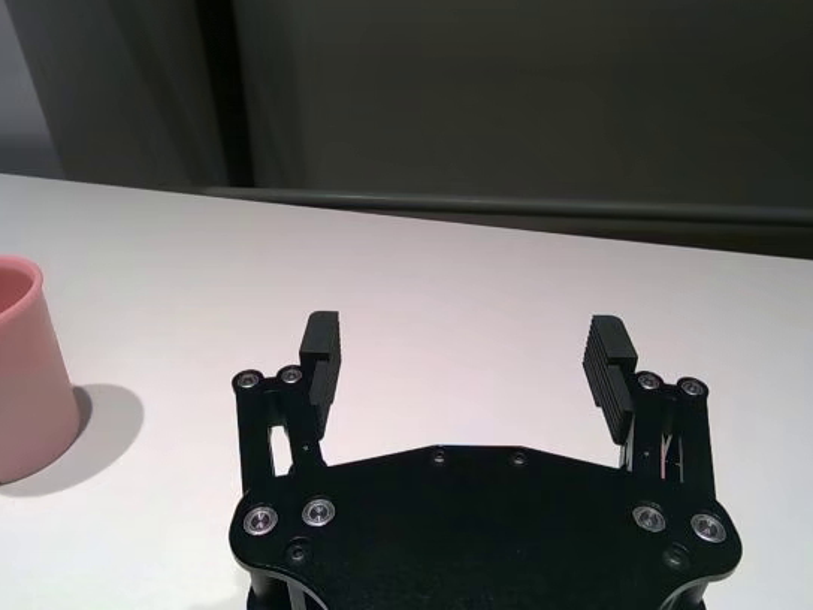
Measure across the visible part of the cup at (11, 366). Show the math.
Physical span ≈ 9.8 cm
Endpoints: (11, 257), (11, 480)
Apparent span = 480 − 257 = 223 px
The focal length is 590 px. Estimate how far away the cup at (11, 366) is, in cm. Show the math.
Depth = focal length × physical span / apparent span = 590 × 9.8 / 223 = 25.9 cm
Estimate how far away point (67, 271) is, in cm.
41.1
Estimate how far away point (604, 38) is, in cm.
82.1
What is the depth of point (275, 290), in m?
0.388
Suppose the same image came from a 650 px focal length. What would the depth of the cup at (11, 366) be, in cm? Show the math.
Depth = focal length × physical span / apparent span = 650 × 9.8 / 223 = 28.6 cm
